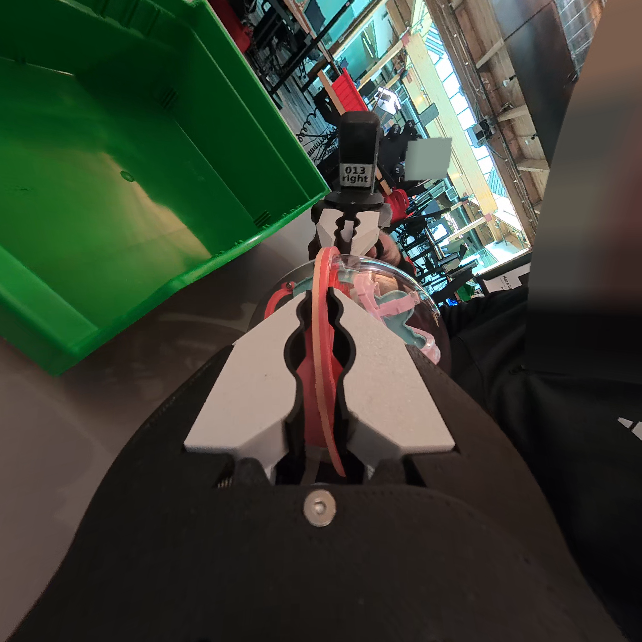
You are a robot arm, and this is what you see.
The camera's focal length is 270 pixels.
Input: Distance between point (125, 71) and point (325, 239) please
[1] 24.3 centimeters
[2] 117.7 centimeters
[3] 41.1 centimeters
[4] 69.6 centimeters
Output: [1] 24.3 centimeters
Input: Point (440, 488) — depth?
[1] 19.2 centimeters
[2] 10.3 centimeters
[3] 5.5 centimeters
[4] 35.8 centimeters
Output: [3] 5.5 centimeters
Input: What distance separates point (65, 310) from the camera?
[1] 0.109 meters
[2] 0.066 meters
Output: [1] 0.109 meters
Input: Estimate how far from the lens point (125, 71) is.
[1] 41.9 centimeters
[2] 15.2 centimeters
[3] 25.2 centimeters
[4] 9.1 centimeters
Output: [3] 25.2 centimeters
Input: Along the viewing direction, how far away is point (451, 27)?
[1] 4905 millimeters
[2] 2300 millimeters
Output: [1] 4905 millimeters
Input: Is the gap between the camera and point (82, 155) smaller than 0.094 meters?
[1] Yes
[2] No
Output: [2] No
